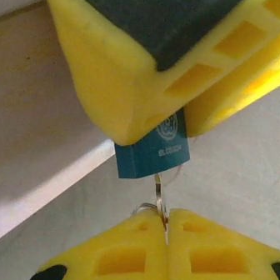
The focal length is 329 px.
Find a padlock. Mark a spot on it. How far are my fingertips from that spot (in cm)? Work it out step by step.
Where the fingertips would meet: at (168, 229), depth ≈ 9.3 cm
Padlock: at (154, 156), depth ≈ 8.1 cm
Forward = object depth - fingertip depth = 8.1 - 9.3 = -1.2 cm
Right of the fingertips ≈ -0.3 cm
Down from the fingertips ≈ -2.3 cm
Straight-line distance = √(forward² + right² + down²) = √((-1.2)² + (-0.3)² + (-2.3)²) = 2.6 cm
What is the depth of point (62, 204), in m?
0.15
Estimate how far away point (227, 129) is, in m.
0.19
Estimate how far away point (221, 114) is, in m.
0.08
